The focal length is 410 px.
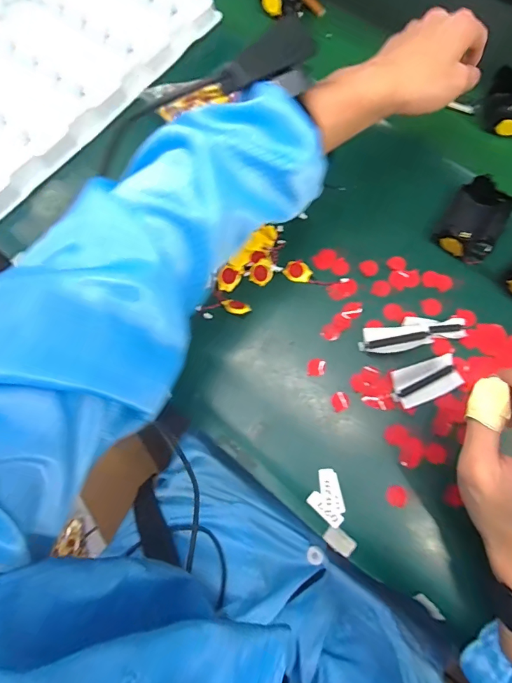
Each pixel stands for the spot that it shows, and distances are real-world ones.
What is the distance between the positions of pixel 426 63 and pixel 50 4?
0.451 meters

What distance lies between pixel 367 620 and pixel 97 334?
18.07 inches

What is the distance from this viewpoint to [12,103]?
0.436 meters

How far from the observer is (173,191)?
25.4cm

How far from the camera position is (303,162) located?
0.272 metres

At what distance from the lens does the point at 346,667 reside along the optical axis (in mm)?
433

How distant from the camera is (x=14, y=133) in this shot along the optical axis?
426 millimetres

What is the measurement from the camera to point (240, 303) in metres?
0.377

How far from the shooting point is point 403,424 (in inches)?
13.75

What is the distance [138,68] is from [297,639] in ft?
2.040

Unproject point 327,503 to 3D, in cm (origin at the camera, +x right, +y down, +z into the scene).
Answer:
(6.0, 12.8, 33.9)

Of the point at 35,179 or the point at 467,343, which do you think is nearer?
the point at 467,343

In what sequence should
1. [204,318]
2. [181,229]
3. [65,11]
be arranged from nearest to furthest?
[181,229], [204,318], [65,11]

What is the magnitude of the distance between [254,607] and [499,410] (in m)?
0.335

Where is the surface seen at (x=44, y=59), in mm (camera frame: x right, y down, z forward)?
(-232, -315, 452)

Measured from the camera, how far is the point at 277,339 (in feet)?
1.228

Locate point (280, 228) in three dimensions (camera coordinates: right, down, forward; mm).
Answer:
(25, -113, 396)

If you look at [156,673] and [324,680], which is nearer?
[156,673]

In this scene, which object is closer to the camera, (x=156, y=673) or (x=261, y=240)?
(x=156, y=673)

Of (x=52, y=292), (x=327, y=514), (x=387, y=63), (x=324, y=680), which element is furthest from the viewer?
(x=324, y=680)

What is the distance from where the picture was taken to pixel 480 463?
25.4cm

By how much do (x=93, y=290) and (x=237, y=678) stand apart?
240mm

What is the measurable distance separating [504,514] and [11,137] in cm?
53.8
